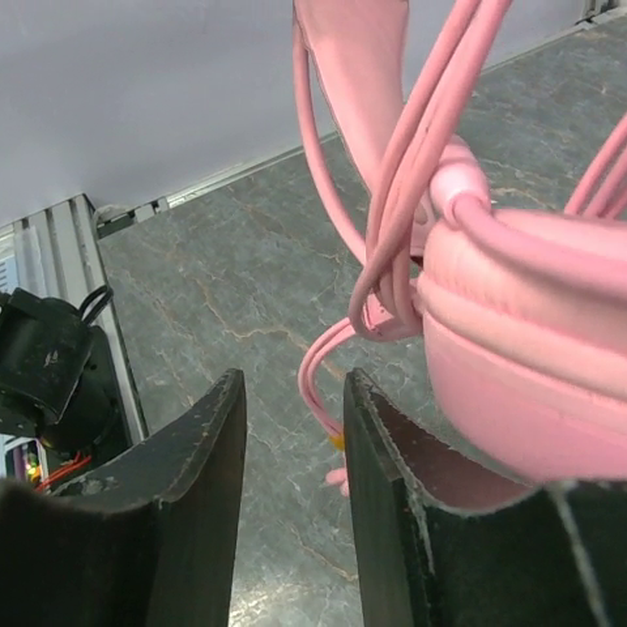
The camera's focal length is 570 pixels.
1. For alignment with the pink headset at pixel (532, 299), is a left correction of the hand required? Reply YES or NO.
NO
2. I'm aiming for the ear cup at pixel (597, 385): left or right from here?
right
